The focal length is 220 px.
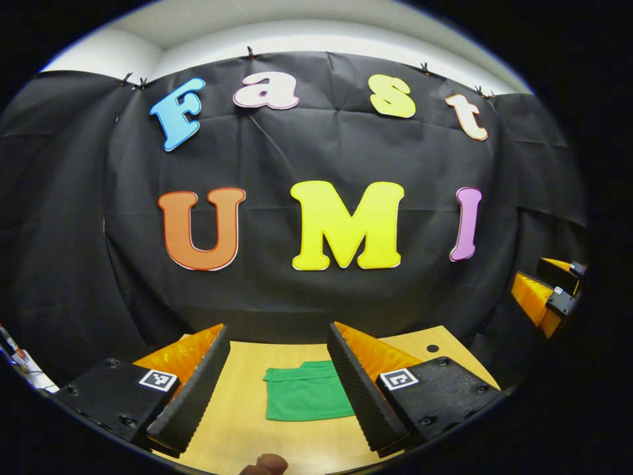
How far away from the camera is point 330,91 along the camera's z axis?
0.51m

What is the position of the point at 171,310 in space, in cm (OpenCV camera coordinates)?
(-49.4, 29.1, 56.3)

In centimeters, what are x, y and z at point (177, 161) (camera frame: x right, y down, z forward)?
(-42.7, -27.9, 52.2)

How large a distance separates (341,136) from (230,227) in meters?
0.43

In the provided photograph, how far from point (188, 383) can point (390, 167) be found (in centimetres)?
64.1

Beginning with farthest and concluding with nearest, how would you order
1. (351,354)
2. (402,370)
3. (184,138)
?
(184,138), (351,354), (402,370)

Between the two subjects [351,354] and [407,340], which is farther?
[407,340]

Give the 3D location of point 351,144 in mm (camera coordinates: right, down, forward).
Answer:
(108, -296, 539)

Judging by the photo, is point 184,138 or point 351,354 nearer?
point 351,354

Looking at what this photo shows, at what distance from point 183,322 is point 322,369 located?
1.646ft

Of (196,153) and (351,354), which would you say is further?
(196,153)

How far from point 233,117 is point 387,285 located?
747 millimetres

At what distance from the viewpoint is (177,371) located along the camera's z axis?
0.201 feet

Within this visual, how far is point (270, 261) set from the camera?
1.851 feet

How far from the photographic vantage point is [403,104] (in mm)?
526

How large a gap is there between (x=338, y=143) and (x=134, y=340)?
3.734ft

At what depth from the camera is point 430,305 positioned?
2.117 ft

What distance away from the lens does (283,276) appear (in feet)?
1.87

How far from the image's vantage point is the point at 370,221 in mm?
568

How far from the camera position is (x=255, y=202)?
54.7 centimetres

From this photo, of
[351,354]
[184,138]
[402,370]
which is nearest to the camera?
[402,370]

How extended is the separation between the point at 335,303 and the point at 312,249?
20.0 centimetres

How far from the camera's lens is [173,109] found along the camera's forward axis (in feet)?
1.55
